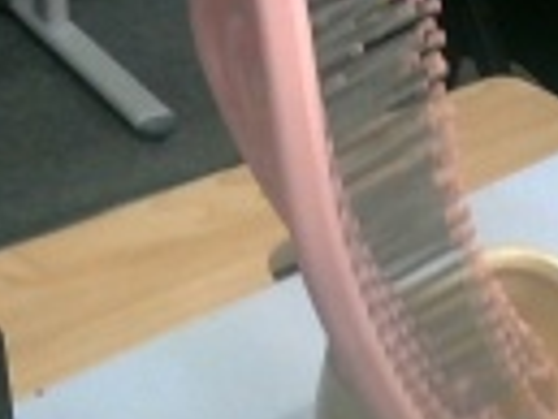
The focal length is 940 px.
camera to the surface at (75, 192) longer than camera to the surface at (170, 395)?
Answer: yes
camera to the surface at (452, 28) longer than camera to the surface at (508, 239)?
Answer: yes
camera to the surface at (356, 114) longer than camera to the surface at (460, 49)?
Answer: no
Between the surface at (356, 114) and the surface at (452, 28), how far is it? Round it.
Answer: Straight line: 141 centimetres.
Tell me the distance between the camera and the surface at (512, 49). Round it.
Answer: The depth is 152 centimetres.
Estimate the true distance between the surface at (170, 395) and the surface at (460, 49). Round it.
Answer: It's about 127 centimetres.
